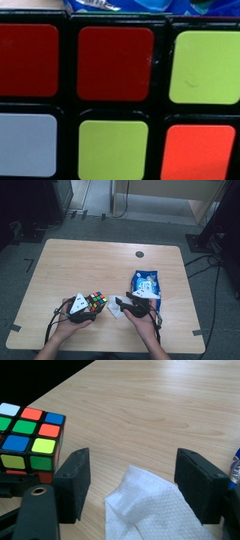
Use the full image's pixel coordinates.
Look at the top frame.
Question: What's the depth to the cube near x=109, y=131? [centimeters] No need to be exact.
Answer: 7cm.

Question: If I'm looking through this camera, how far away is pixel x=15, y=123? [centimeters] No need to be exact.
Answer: 6cm.

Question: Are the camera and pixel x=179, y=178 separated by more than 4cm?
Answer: Yes.

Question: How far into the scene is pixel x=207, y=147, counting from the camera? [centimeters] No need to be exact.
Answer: 7cm.

